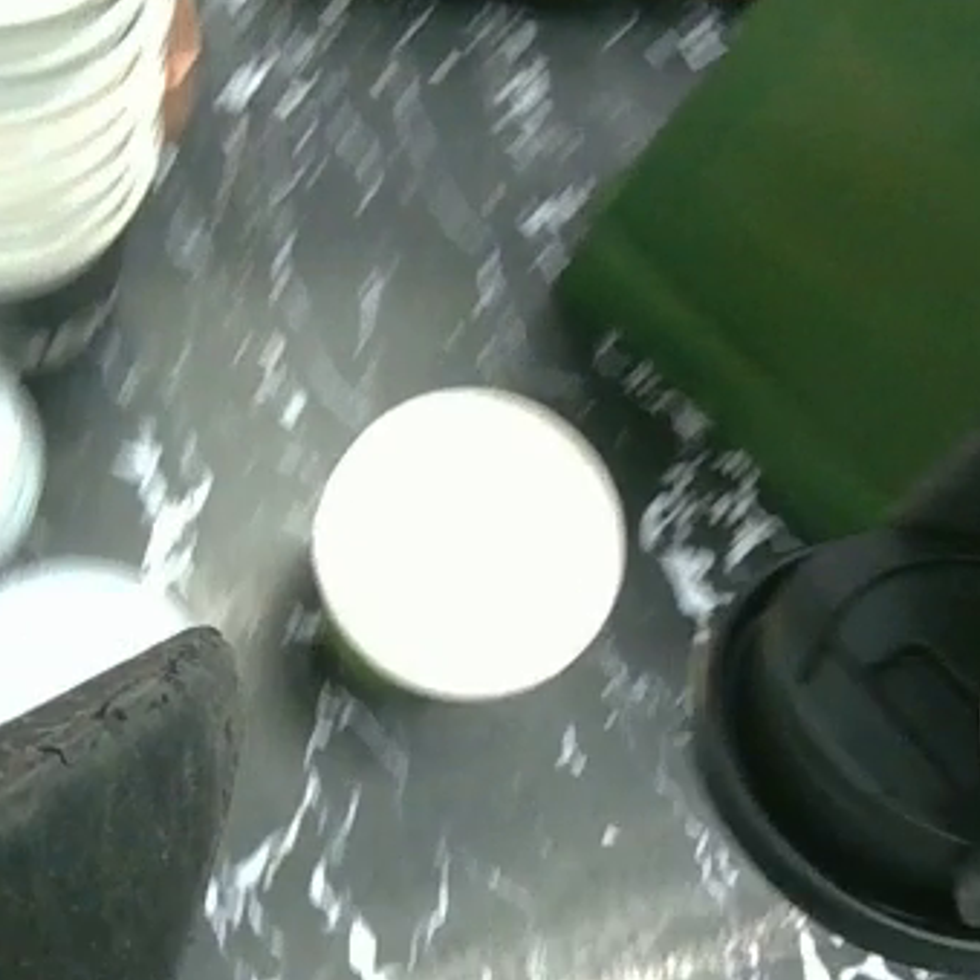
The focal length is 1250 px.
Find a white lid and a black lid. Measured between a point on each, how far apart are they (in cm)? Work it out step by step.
White lid: at (466, 530), depth ~ 35.8 cm
Black lid: at (860, 643), depth ~ 21.8 cm
Gap in the image plane ~ 8.8 cm
Depth gap = 35.8 - 21.8 = 14.0 cm
Distance = sqrt(gap in the image plane**2 + depth gap**2) = sqrt(8.8**2 + 14.0**2) = 16.5 cm
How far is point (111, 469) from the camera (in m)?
0.435
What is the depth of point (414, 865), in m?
0.440
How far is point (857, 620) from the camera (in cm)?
22.1
